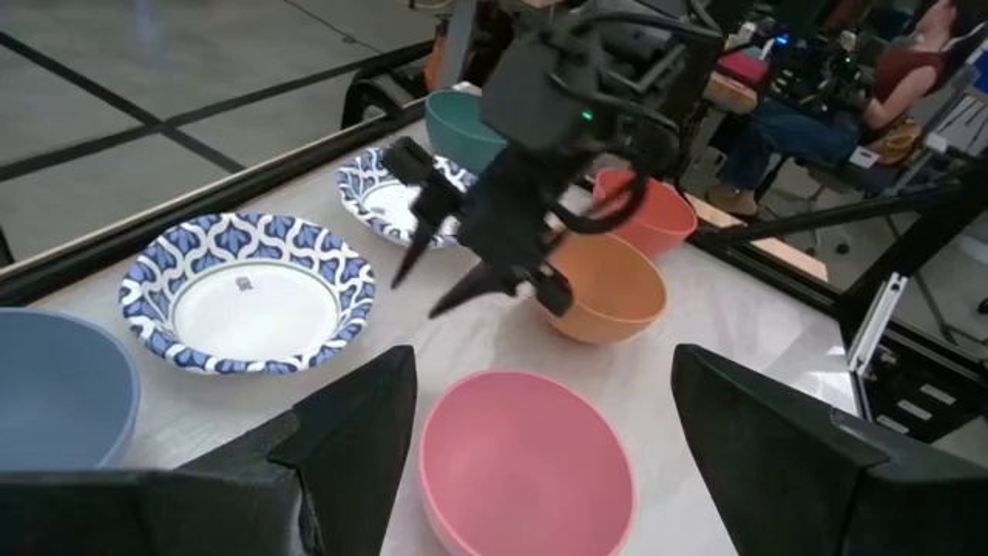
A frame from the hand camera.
In the image, the sideways direction away from the plain blue bowl near (70,383) for the gripper is right.
Carrying the plain blue bowl near (70,383) to the pink bowl near (527,481) means a horizontal move to the right in the frame.
In image terms, the vertical direction the pink bowl near (527,481) must move to reach the plain blue bowl near (70,383) is up.
